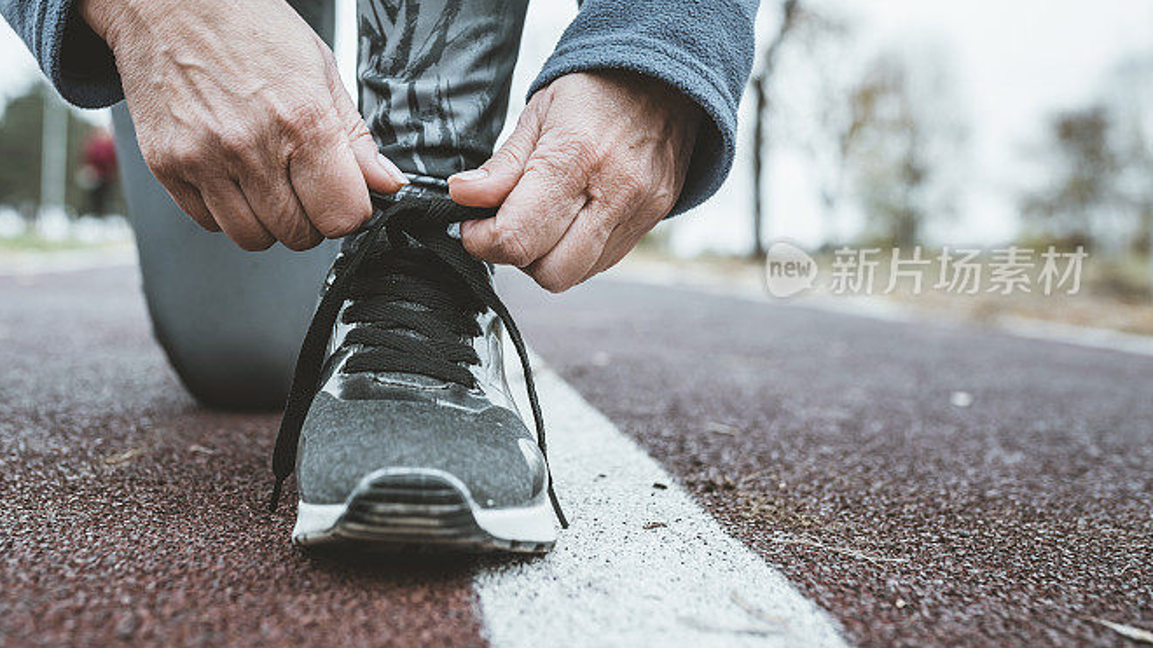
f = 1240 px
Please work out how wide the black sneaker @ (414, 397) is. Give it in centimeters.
10.4 cm.
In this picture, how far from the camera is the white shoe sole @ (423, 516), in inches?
18.3 in.
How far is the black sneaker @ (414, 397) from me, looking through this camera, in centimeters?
52.6 cm.
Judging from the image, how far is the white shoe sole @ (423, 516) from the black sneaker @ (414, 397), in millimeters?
72 mm.
